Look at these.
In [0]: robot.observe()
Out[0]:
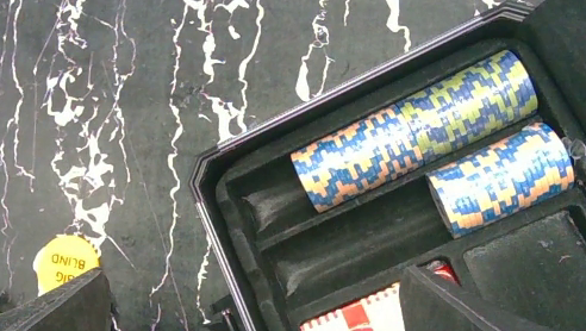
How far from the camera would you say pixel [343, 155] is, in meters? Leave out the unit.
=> 0.292
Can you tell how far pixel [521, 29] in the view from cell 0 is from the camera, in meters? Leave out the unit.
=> 0.289
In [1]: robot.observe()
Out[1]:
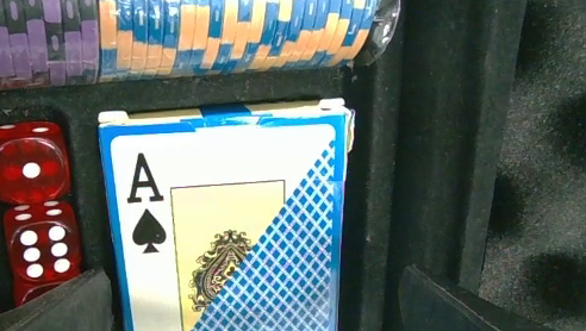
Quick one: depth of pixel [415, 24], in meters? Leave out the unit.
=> 0.142
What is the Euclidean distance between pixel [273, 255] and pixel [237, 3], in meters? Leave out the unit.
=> 0.070
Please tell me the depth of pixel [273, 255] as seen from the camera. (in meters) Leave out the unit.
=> 0.148
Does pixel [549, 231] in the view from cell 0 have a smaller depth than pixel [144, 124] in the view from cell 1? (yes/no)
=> No
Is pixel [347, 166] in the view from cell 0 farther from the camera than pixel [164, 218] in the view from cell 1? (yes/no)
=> Yes
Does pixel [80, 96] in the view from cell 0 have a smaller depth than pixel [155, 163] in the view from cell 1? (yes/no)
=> No
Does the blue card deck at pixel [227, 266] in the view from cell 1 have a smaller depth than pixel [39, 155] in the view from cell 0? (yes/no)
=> Yes
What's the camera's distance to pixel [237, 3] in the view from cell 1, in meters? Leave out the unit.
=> 0.116
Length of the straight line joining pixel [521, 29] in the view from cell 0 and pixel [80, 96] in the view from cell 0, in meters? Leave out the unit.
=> 0.298
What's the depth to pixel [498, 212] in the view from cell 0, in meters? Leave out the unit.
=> 0.279
